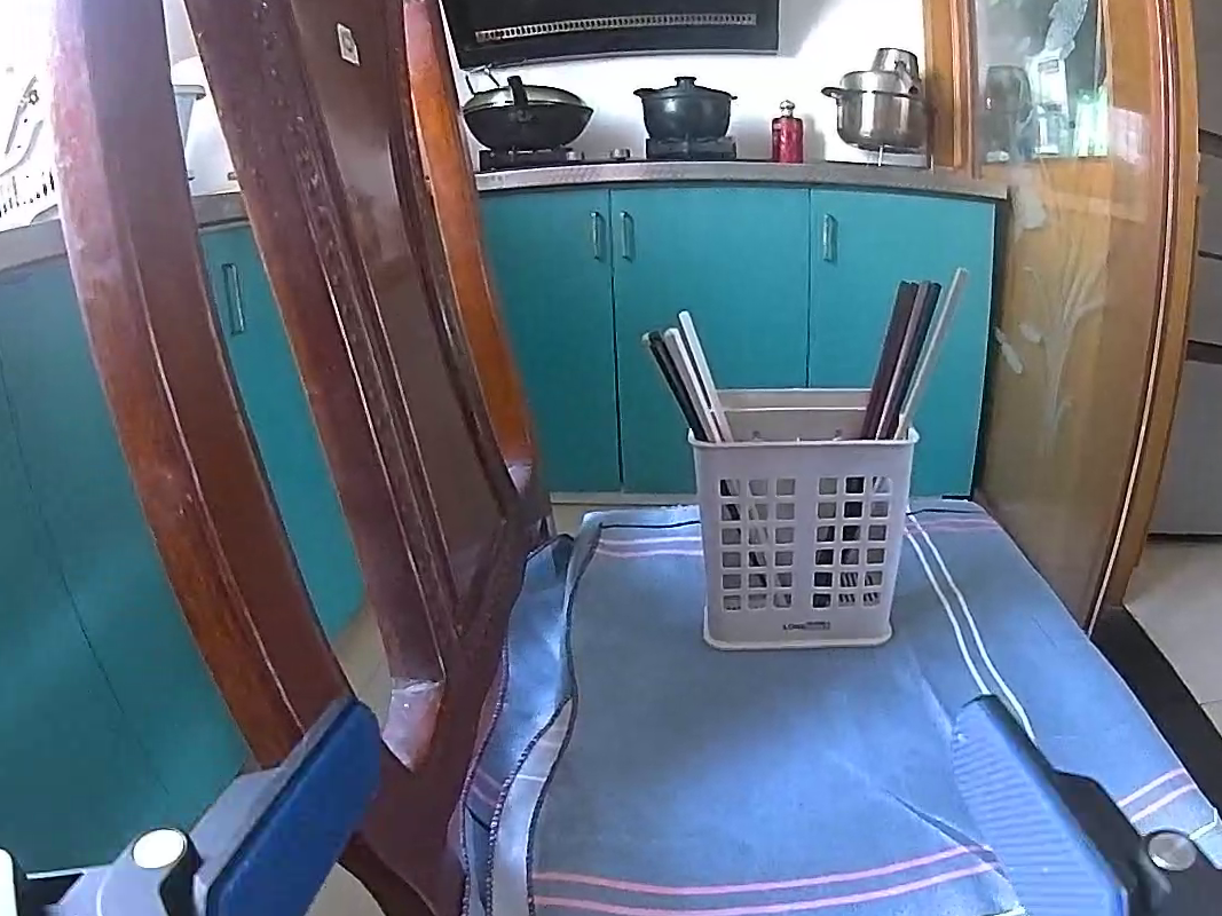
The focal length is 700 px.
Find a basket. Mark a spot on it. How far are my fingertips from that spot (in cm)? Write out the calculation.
Where the fingertips would meet: at (661, 690), depth ~ 13.1 cm
Basket: at (804, 510), depth ~ 44.8 cm
Forward = object depth - fingertip depth = 44.8 - 13.1 = 31.7 cm
Right of the fingertips ~ 9.2 cm
Down from the fingertips ~ -3.3 cm
Total distance = sqrt(forward**2 + right**2 + down**2) = sqrt(31.7**2 + 9.2**2 + (-3.3)**2) = 33.2 cm
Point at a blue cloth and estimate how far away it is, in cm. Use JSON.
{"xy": [715, 851], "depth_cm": 33.1}
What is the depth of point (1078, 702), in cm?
38.9
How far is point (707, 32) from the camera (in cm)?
158.5
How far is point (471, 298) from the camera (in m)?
0.513
